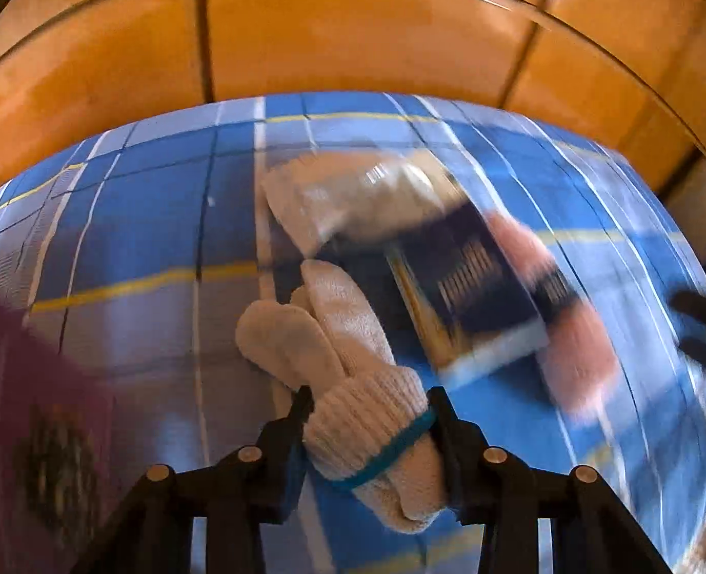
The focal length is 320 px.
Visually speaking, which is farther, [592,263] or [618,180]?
[618,180]

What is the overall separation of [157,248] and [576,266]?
28.2cm

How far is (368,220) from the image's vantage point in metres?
0.16

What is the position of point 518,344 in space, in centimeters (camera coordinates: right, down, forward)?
(6.8, 2.3, 11.6)

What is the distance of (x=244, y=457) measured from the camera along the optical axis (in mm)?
69

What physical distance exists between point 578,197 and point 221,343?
12.99 inches

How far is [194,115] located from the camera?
0.23m

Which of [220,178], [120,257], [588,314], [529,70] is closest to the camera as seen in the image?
[588,314]

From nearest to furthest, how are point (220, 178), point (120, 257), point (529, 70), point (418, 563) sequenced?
1. point (418, 563)
2. point (120, 257)
3. point (220, 178)
4. point (529, 70)

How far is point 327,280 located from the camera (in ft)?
0.44

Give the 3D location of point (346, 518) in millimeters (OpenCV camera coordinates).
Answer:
(-4, 91, 101)

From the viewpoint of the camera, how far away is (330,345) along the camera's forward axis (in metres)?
0.11

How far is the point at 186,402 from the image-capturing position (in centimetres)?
11.6

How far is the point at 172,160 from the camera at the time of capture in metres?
0.20

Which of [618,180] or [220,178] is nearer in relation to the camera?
[220,178]

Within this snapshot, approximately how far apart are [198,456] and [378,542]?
0.269 feet

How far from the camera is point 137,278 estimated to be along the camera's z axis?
0.14m

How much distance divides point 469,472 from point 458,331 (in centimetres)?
6.5

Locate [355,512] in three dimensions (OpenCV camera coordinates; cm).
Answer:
(0.0, 8.9, 10.2)

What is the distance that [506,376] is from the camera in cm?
14.2

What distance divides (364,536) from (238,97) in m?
0.38

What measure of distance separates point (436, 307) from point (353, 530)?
0.10 meters

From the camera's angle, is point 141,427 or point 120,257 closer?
point 141,427
